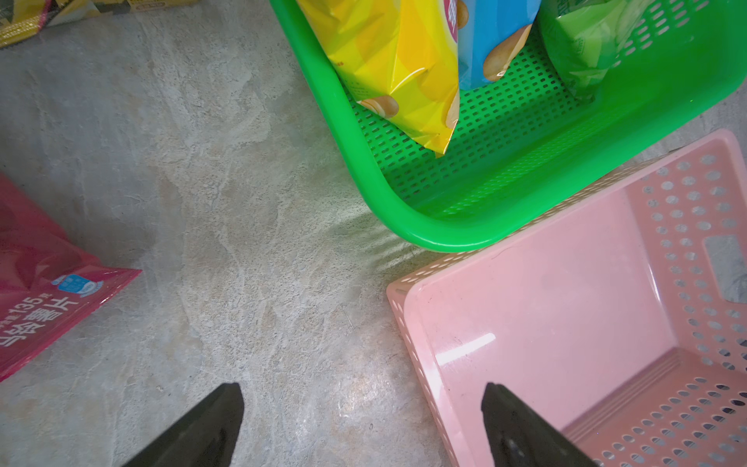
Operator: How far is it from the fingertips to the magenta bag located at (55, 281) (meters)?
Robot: 0.179 meters.
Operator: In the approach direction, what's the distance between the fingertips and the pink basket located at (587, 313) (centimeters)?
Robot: 15.7 centimeters.
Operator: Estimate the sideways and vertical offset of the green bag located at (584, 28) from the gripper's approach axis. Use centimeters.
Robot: 17.0 centimeters right; 13.5 centimeters up.
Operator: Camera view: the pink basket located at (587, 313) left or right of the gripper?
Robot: Right.
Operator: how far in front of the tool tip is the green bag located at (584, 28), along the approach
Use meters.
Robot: 0.188 meters.
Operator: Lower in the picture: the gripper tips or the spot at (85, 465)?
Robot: The spot at (85, 465).
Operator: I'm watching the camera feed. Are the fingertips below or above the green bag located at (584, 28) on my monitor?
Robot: Below.
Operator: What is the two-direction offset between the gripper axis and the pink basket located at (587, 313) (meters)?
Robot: 0.242 meters right; 0.104 meters down.
